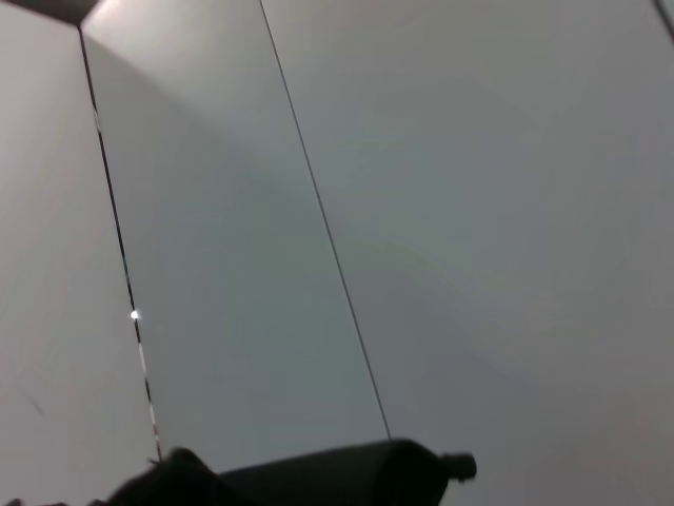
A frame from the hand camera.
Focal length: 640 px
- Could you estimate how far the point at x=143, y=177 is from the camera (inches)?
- 32.6 inches.
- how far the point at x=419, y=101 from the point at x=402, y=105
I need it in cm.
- 1.8 centimeters.
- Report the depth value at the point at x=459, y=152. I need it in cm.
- 54.9 centimeters.
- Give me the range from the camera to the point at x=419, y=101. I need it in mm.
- 577 millimeters.
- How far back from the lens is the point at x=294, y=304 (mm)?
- 657 millimeters.
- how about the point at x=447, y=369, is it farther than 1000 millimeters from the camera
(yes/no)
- No.
